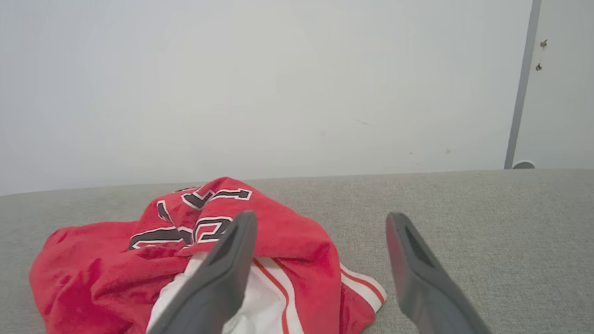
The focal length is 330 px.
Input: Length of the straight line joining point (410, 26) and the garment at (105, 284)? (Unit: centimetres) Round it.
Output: 51 centimetres
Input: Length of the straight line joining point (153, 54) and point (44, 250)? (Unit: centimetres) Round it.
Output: 40 centimetres
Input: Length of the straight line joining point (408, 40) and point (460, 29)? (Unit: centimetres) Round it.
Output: 8 centimetres
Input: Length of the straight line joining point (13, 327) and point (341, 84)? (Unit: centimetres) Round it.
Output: 51 centimetres
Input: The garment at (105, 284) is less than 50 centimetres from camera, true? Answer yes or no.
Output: yes
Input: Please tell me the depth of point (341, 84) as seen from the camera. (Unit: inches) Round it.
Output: 22 inches
